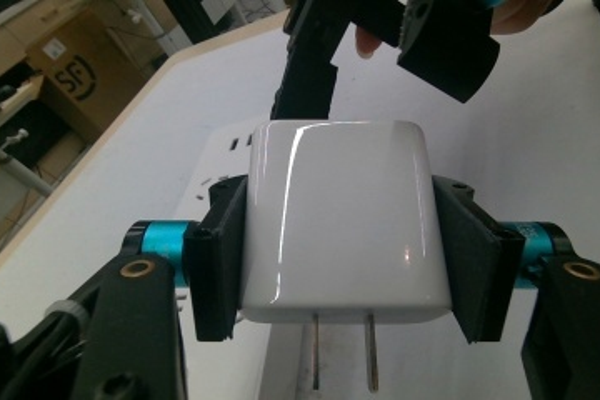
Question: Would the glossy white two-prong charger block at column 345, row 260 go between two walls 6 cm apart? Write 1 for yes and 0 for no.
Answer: 1

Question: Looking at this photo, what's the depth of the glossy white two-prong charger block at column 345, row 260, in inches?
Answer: 3.5

